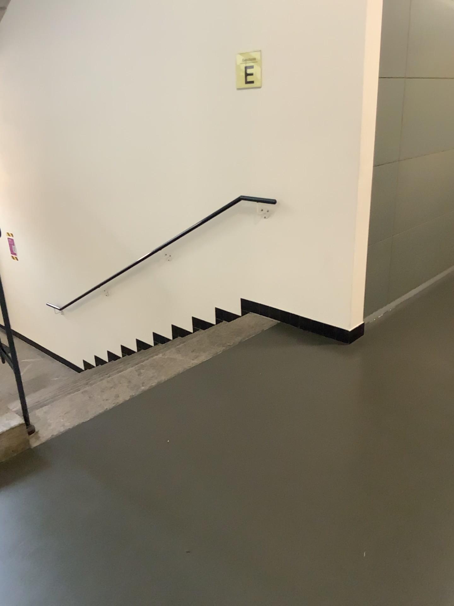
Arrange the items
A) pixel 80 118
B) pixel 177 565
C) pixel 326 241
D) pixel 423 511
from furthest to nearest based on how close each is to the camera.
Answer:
pixel 80 118, pixel 326 241, pixel 423 511, pixel 177 565

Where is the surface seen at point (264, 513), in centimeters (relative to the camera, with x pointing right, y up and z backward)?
(15, -84, -193)

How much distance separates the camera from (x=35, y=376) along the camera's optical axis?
109 inches

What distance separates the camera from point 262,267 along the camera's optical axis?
368 cm

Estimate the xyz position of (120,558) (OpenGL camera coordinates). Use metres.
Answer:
(-0.37, -0.92, -1.76)

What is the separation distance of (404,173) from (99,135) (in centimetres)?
270

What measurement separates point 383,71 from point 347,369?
1774mm

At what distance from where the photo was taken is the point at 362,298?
3.30 metres

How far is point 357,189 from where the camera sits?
296cm

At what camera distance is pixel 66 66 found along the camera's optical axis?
15.2 ft

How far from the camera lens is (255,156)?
3416 millimetres

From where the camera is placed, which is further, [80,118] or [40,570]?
[80,118]

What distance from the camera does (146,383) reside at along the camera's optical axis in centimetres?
291

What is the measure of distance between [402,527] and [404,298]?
7.73 ft

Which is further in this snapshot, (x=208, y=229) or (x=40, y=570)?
(x=208, y=229)

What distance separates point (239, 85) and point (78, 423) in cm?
235

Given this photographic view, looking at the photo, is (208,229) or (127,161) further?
(127,161)

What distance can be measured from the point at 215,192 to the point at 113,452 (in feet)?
7.11

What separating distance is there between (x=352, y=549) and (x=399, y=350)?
1622 millimetres

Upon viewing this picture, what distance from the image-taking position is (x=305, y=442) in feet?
7.65

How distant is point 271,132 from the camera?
3258 millimetres

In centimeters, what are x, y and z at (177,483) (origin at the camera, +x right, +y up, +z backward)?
(-20, -78, -211)

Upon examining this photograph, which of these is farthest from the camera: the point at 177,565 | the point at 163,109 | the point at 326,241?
the point at 163,109
